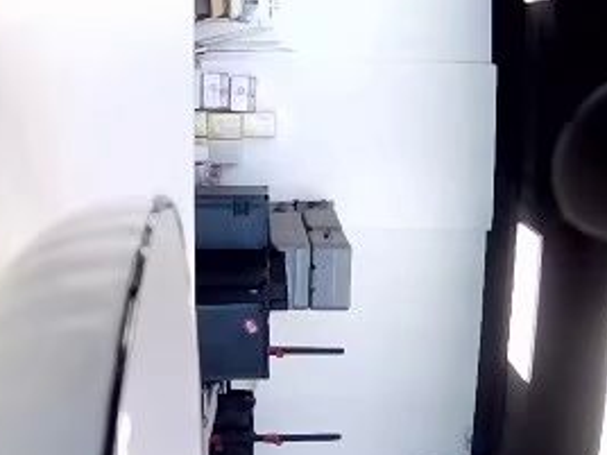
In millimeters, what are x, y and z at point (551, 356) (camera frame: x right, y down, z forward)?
(950, 487, 3504)

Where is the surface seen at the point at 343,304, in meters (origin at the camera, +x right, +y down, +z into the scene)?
(0.161, 0.309, 3.816)

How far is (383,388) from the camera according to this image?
13.649 feet

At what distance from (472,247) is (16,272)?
387.4 cm

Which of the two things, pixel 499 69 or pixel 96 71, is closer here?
pixel 96 71

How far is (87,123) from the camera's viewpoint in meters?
0.28

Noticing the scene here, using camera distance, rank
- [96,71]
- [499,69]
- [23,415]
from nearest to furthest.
[23,415], [96,71], [499,69]

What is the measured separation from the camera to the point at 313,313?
403.0 cm

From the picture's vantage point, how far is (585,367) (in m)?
3.33

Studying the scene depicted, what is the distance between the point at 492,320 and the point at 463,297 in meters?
0.16

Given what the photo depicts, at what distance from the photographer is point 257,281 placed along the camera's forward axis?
3716mm

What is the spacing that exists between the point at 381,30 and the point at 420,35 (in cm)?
15.5

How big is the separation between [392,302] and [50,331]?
393.3 cm

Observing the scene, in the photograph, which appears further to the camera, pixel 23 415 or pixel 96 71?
pixel 96 71

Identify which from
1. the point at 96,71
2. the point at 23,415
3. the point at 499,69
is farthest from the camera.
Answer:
the point at 499,69

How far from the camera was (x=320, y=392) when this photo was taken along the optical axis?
4.16 meters

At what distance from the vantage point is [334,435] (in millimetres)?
4245

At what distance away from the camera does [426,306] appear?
158.37 inches

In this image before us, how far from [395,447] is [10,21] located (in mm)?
4253

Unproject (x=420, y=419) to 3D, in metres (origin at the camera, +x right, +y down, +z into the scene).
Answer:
(0.535, 0.872, 4.233)

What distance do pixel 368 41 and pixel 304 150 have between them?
1.676 feet

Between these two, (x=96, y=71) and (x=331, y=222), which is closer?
(x=96, y=71)

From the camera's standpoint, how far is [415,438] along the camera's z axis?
13.991ft
